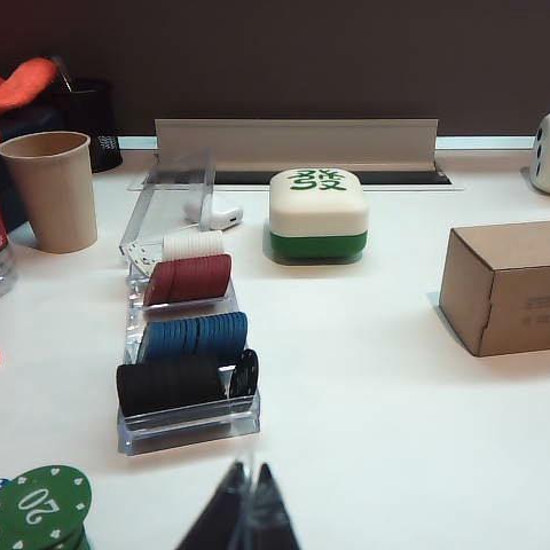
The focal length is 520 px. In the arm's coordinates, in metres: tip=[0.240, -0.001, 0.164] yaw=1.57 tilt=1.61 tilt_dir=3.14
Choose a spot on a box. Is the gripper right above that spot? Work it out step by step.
Box: pixel (525, 287)
Where the gripper would land: below the image
Gap right in the image ≈ 0.147 m
Gap up in the image ≈ 0.225 m
Image right, in the arm's axes = (cos(yaw), sin(yaw)) = (cos(1.57), sin(1.57)) = (0.001, 1.000)
Image up, in the arm's axes = (-sin(yaw), cos(yaw)) = (-1.000, 0.001)
Move = gap right × image right + gap up × image up = 0.147 × (0.001, 1.000) + 0.225 × (-1.000, 0.001) = (-0.225, 0.147) m
Target = tip + move = (0.240, -0.001) + (-0.225, 0.147) = (0.015, 0.146) m
Distance to move = √((-0.225)² + 0.147²) = 0.269 m
Lined up (within 0.02 m)? 0.269 ≥ 0.02, so no
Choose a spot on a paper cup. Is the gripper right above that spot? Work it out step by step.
Paper cup: pixel (49, 166)
Where the gripper would land: below the image
Gap right in the image ≈ -0.201 m
Gap up in the image ≈ 0.356 m
Image right, in the arm's axes = (cos(yaw), sin(yaw)) = (cos(1.57), sin(1.57)) = (0.001, 1.000)
Image up, in the arm's axes = (-sin(yaw), cos(yaw)) = (-1.000, 0.001)
Move = gap right × image right + gap up × image up = -0.201 × (0.001, 1.000) + 0.356 × (-1.000, 0.001) = (-0.356, -0.201) m
Target = tip + move = (0.240, -0.001) + (-0.356, -0.201) = (-0.116, -0.202) m
Distance to move = √((-0.356)² + (-0.201)²) = 0.409 m
Lined up (within 0.02 m)? 0.409 ≥ 0.02, so no
